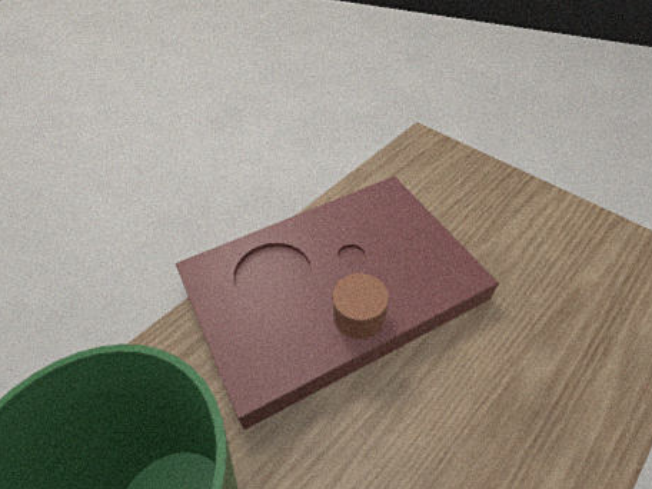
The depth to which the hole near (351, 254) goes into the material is 3 mm.
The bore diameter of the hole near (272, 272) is 51 mm.
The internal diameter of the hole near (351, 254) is 18 mm.
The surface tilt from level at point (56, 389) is 82 degrees.
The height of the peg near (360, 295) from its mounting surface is 22 mm.
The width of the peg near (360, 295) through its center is 31 mm.
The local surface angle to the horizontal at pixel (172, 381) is 82 degrees.
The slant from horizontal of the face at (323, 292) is 0 degrees.
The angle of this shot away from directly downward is 40 degrees.
